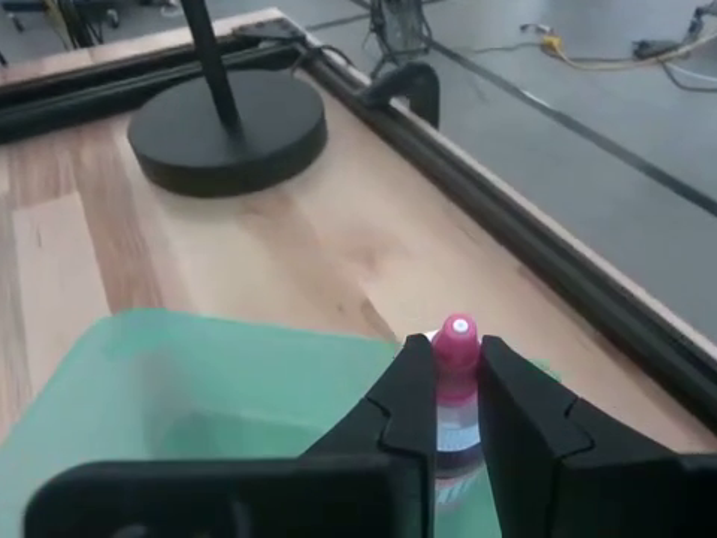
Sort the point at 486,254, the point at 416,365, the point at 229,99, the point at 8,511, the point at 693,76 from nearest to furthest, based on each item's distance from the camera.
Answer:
the point at 416,365, the point at 8,511, the point at 486,254, the point at 229,99, the point at 693,76

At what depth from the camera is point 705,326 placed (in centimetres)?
123.4

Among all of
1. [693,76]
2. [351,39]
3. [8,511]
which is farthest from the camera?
[351,39]

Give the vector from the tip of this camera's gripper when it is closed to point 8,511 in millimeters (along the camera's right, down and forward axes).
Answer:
(-134, 60, 60)

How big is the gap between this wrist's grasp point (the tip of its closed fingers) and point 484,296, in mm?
180

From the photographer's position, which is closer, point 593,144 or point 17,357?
point 17,357

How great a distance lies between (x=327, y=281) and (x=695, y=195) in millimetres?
1808

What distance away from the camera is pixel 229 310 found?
29.0cm

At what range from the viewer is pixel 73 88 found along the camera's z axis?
48.2 centimetres

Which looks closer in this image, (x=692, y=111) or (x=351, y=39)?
(x=692, y=111)

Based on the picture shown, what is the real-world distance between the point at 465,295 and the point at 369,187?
122 mm

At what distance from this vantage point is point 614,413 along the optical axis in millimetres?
222

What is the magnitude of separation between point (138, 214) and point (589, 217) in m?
1.543

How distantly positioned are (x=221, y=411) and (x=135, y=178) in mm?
229

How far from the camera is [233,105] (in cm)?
39.1

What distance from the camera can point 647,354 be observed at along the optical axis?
0.229 meters

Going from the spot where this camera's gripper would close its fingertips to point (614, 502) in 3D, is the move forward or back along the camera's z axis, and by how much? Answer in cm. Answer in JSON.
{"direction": "back", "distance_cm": 6.4}

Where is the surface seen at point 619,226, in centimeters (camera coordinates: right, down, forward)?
(87.0, -14.2, 153.5)

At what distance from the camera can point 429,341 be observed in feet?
0.336

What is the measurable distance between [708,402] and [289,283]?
23.0 centimetres

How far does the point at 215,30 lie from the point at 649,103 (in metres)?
2.154

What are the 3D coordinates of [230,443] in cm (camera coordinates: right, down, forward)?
(-5.9, 8.1, 23.2)

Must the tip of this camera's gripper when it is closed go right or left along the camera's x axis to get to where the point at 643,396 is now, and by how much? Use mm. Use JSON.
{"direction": "right", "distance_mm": 119}

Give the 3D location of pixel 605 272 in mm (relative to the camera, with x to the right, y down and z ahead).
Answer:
(141, 2, 263)

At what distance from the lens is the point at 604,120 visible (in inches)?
78.20

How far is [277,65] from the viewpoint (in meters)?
0.498

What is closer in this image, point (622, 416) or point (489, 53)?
point (622, 416)
